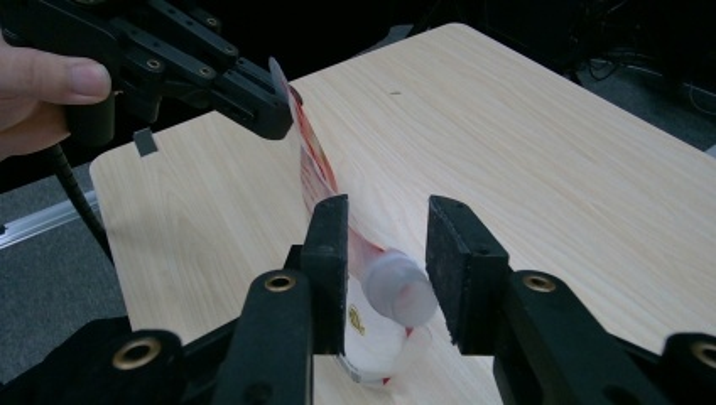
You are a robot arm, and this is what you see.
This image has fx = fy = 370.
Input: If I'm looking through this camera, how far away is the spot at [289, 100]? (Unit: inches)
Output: 7.3
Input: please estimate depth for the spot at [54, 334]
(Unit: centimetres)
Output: 92.9
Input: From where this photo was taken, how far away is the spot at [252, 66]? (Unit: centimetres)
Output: 20.1
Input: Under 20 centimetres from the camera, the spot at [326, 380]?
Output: No
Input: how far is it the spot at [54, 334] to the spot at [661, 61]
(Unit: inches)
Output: 91.1
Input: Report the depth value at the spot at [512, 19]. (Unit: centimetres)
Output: 141.0
